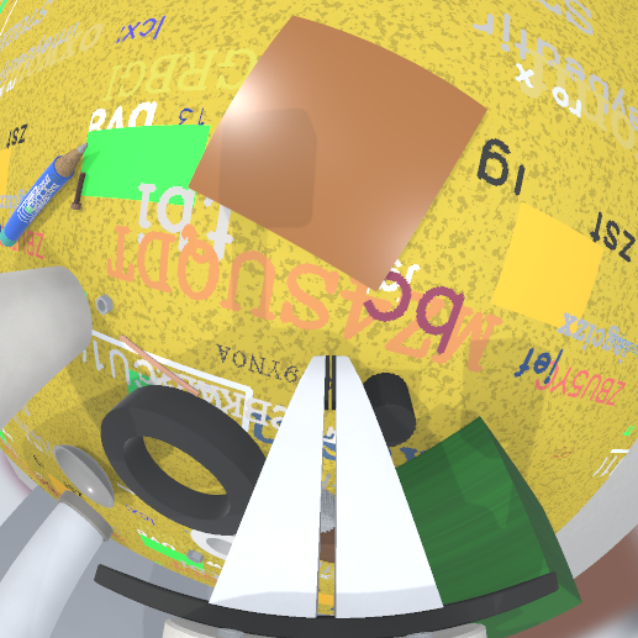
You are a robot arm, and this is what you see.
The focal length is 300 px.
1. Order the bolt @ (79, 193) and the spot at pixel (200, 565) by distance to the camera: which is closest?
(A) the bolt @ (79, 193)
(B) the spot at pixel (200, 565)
A
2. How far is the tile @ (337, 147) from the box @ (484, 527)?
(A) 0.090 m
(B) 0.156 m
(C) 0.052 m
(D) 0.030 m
B
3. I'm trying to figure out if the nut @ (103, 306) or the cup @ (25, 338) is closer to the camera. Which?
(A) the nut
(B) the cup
B
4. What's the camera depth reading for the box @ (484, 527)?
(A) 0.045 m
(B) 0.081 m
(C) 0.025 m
B
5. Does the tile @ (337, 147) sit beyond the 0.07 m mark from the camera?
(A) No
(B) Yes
B
